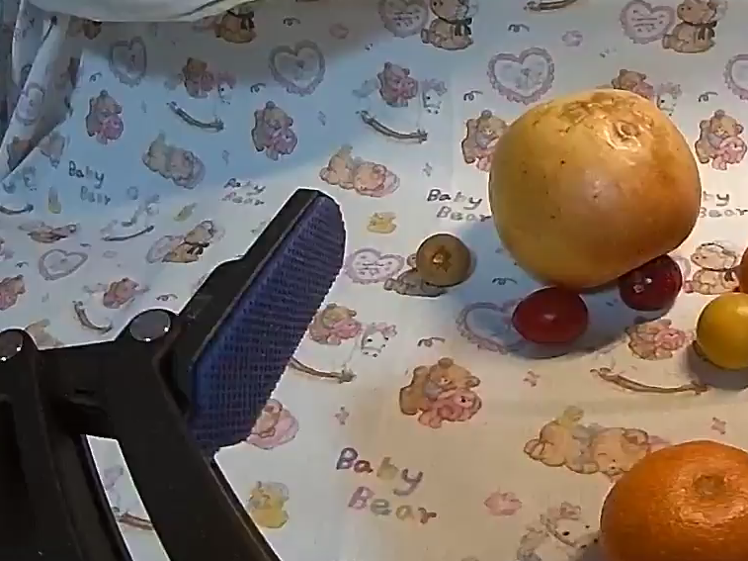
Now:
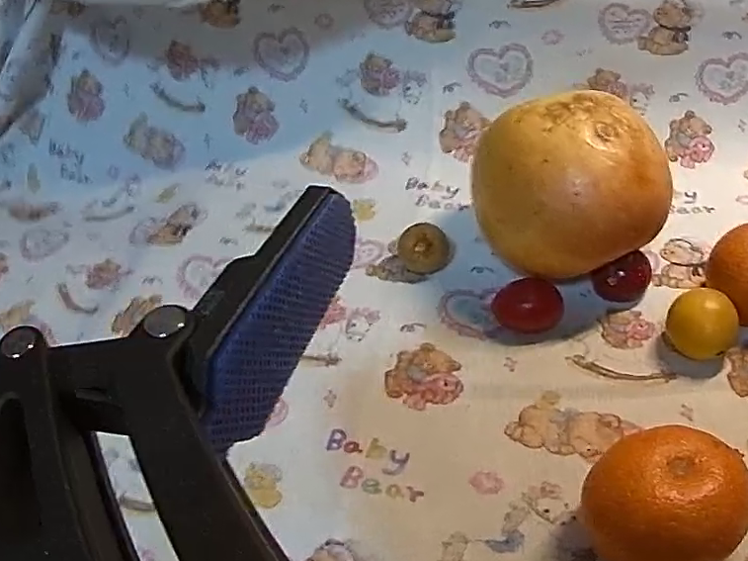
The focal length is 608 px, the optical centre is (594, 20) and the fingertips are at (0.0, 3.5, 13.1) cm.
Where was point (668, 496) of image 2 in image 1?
[692, 519]
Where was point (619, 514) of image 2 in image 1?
[638, 539]
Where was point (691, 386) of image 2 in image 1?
[723, 397]
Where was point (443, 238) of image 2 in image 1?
[463, 250]
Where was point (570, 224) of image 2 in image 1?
[590, 228]
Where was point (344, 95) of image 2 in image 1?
[362, 107]
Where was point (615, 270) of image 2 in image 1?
[641, 277]
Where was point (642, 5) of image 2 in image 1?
[665, 1]
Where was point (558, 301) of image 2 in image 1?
[583, 311]
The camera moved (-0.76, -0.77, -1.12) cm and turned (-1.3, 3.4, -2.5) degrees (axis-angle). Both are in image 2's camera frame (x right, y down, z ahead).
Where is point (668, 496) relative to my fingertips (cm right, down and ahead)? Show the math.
In image 1: (692, 519)
Lens distortion: large, but it has little effect on this depth
Corrected for the turn = (692, 519) rotated by (1.3, -3.4, 2.5) degrees = (633, 496)
Parallax in x = 633 - 668 = -35 px
Pixels from centre = 633 - 594 = 39 px
Depth = (focal length * move right - pixels from centre * move ahead) / parallax = (608 * (-0.76) - 39 * (-1.12)) / (-35) = (-462.08 - (-43.68)) / (-35) = -418.4 / (-35) = 12.0 cm
Right of the camera ≈ 1.9 cm
Down from the camera ≈ 12.2 cm
Offset = (right, down, depth) - fingertips = (1.9, 12.2, 12.0) - (0.0, 3.5, 13.1) = (1.9, 8.7, -1.1) cm
If I closed now, would that point be between the fingertips? no
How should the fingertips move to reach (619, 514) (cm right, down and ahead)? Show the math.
In image 1: (638, 539)
Lens distortion: large, but it has little effect on this depth
Corrected for the turn = (638, 539) rotated by (1.3, -3.4, 2.5) degrees = (579, 516)
Parallax in x = 579 - 619 = -40 px
Pixels from centre = 579 - 594 = -15 px
Depth = (focal length * move right - pixels from centre * move ahead) / parallax = (608 * (-0.76) - (-15) * (-1.12)) / (-40) = (-462.08 - 16.8) / (-40) = -478.88 / (-40) = 12.0 cm
Right of the camera ≈ 0.6 cm
Down from the camera ≈ 12.9 cm
Offset = (right, down, depth) - fingertips = (0.6, 12.9, 12.0) - (0.0, 3.5, 13.1) = (0.6, 9.4, -1.1) cm
If I closed now, would that point be between the fingertips? no
